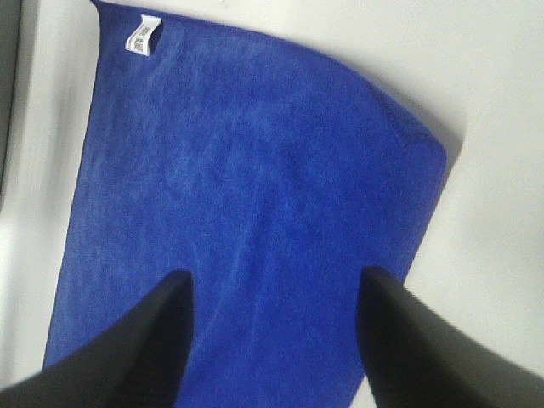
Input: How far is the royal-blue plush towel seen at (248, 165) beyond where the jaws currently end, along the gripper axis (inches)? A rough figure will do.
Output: Approx. 7in.
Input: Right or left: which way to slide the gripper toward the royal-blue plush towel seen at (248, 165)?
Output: Left.
